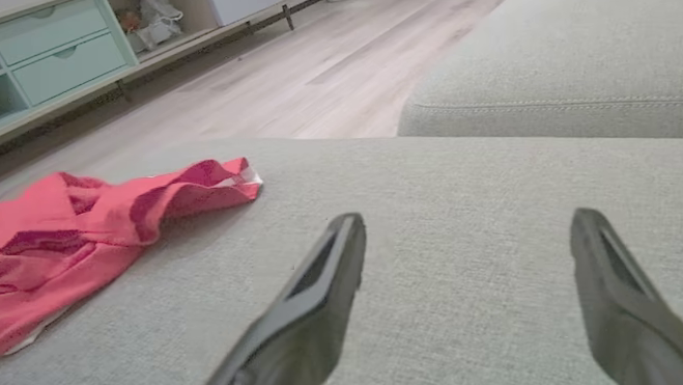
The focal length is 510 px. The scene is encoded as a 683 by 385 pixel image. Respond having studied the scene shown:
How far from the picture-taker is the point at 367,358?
0.224 meters

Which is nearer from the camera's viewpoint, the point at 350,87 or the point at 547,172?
the point at 547,172

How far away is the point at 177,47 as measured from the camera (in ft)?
8.189

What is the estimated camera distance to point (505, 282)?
22.9 cm

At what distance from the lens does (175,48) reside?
2.497 m

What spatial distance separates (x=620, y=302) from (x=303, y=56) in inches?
96.08

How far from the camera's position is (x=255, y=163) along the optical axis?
483 millimetres

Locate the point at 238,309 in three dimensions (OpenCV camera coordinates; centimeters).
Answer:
(-5.2, 6.2, 28.8)

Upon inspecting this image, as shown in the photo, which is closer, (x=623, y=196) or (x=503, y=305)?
(x=503, y=305)

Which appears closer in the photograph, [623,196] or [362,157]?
[623,196]

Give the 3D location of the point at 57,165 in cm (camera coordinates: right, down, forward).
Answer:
(-96.2, -9.5, 201.6)

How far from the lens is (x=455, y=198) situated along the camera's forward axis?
1.024ft

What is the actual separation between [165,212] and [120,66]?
6.974 ft

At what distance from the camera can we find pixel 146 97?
2.511 metres

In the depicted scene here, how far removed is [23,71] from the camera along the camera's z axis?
2.043 meters

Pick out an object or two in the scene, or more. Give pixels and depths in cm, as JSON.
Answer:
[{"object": "garment", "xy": [35, 248], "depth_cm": 37.4}]

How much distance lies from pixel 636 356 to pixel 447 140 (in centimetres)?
37.3

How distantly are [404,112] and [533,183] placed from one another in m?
0.341
